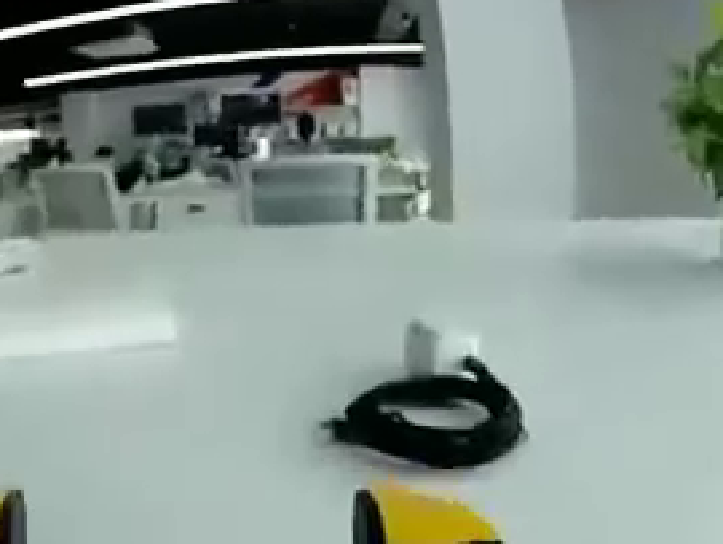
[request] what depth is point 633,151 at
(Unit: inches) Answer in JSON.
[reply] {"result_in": 119.9}
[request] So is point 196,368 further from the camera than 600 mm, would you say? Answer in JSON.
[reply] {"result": false}
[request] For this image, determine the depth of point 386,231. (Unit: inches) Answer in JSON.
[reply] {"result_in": 43.4}
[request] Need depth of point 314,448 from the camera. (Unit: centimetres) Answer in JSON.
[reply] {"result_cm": 30.0}
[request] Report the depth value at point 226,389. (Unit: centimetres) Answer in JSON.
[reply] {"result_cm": 38.0}
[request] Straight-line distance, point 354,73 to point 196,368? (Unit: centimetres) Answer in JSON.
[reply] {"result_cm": 498.2}
